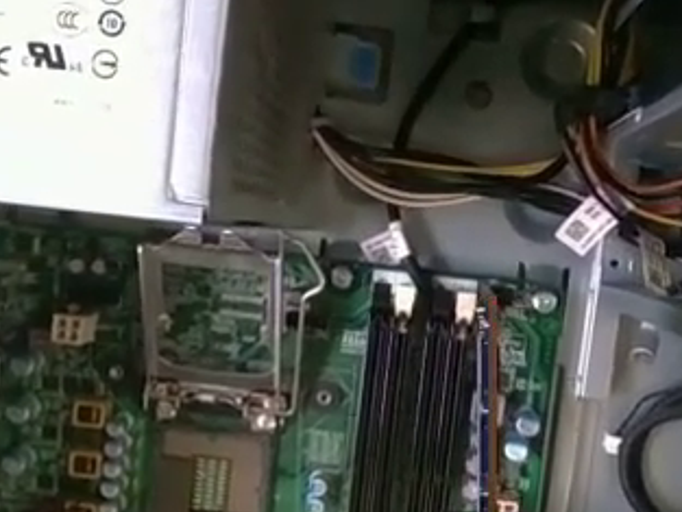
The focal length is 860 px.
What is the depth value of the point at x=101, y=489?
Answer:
12.2 in.
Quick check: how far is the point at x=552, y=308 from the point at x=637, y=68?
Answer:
Looks like 3.8 in.
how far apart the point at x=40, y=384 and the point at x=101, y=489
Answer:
1.7 in or so.
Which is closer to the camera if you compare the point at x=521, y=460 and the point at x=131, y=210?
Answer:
The point at x=131, y=210, I think.
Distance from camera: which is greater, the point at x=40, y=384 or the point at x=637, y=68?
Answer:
The point at x=40, y=384, by depth.
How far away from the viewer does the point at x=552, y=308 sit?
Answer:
About 11.7 in.
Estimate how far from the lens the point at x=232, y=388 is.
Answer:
Maybe 12.0 in.
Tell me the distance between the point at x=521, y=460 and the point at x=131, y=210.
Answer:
About 7.3 in apart.
